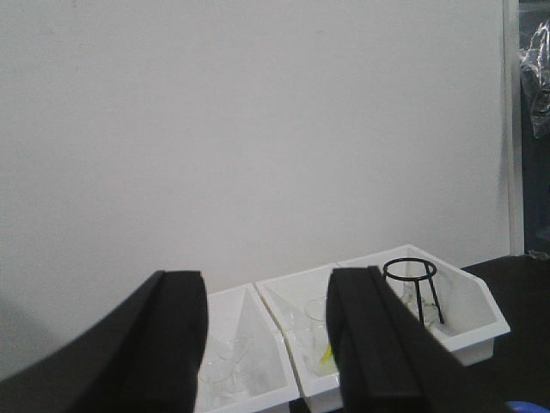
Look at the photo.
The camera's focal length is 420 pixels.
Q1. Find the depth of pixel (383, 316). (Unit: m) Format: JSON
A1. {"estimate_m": 0.095}

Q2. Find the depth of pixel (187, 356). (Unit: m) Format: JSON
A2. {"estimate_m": 0.089}

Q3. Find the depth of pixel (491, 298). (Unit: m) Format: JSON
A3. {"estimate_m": 0.622}

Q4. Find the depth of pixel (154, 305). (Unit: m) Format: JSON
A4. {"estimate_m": 0.100}

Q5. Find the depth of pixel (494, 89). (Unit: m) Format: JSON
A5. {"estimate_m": 0.865}

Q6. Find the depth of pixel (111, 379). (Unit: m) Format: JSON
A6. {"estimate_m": 0.072}

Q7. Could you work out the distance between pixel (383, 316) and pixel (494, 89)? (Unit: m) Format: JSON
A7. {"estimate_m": 0.917}

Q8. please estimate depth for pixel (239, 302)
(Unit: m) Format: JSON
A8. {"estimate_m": 0.730}

